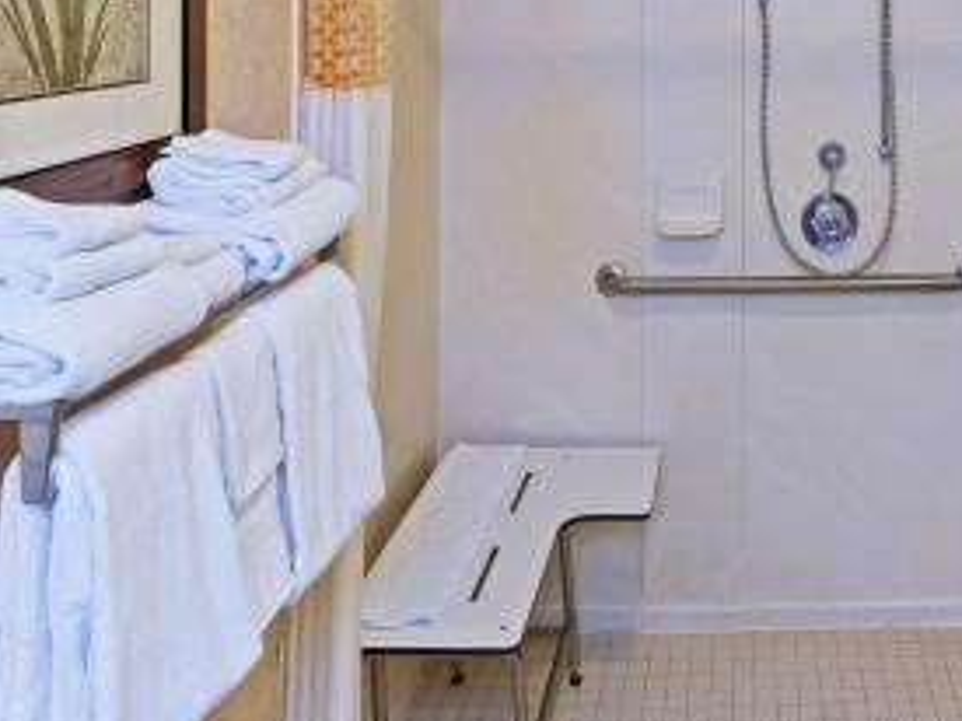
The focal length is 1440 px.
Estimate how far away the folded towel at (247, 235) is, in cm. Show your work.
Opposite edges: (149, 226), (356, 196)
Physical size ~ 24.9 cm
Size in the image = sqrt((356 - 149)**2 + (226 - 196)**2) = 209 px
Distance from the camera = focal length * physical size / size in the image = 1440 * 24.9 / 209 = 171.6 cm
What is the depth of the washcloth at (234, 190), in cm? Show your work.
Opposite edges: (147, 181), (324, 175)
Physical size ~ 21.7 cm
Size in the image = sqrt((324 - 147)**2 + (181 - 175)**2) = 177 px
Distance from the camera = focal length * physical size / size in the image = 1440 * 21.7 / 177 = 176.5 cm
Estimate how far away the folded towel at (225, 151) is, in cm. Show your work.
Opposite edges: (169, 142), (305, 163)
Physical size ~ 17.3 cm
Size in the image = sqrt((305 - 169)**2 + (163 - 142)**2) = 138 px
Distance from the camera = focal length * physical size / size in the image = 1440 * 17.3 / 138 = 180.5 cm
